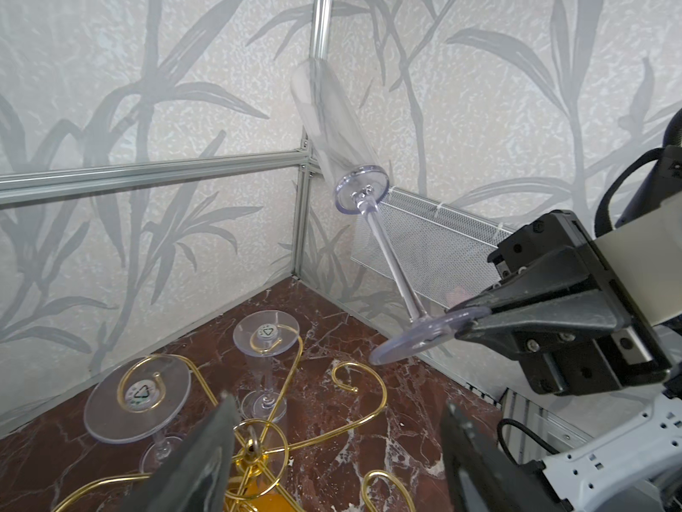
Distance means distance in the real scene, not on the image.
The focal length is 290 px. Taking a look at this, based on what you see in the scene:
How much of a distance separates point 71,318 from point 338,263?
2.178ft

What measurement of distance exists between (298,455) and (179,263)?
18.84 inches

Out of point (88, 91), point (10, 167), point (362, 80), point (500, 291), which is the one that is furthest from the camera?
point (362, 80)

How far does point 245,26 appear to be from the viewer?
1.973 feet

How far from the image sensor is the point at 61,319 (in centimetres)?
52.5

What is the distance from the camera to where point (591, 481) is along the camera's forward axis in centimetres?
39.3

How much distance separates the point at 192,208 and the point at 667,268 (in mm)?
730

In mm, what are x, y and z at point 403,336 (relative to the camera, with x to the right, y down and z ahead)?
(33, 40, 152)

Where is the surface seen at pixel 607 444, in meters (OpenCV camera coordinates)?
(0.367, 0.242, 0.400)

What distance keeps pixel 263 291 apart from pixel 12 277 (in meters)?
0.541

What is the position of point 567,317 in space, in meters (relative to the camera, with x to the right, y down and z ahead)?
(0.118, 0.030, 0.150)

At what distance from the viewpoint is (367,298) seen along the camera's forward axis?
36.72 inches

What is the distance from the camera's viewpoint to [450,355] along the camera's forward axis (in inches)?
32.15

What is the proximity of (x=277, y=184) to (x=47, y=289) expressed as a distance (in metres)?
0.545

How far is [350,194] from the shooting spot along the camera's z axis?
0.209 meters

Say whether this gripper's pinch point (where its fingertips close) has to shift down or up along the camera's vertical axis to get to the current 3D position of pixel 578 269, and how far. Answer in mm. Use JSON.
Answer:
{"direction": "up", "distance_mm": 43}

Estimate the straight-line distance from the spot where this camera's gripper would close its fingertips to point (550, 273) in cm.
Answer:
14.2

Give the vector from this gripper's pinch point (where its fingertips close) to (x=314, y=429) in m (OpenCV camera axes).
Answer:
(-0.051, 0.277, 0.486)

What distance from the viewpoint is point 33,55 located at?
383 millimetres

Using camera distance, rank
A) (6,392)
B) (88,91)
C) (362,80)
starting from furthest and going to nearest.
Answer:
(362,80), (6,392), (88,91)

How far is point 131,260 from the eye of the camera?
1.932 ft

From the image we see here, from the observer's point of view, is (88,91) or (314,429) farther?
(314,429)

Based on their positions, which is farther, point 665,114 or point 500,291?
point 665,114

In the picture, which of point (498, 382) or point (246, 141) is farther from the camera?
point (498, 382)

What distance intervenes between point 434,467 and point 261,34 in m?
0.922

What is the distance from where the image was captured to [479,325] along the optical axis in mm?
148

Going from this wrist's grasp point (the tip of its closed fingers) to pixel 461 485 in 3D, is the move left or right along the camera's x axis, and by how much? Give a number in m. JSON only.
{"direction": "right", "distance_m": 0.036}
